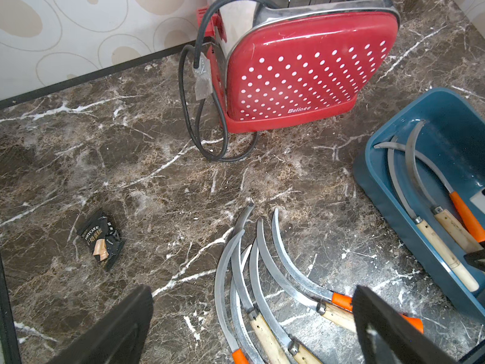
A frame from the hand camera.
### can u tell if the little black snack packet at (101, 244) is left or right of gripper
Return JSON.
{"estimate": "left"}

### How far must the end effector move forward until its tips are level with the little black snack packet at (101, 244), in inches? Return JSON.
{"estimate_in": 7.0}

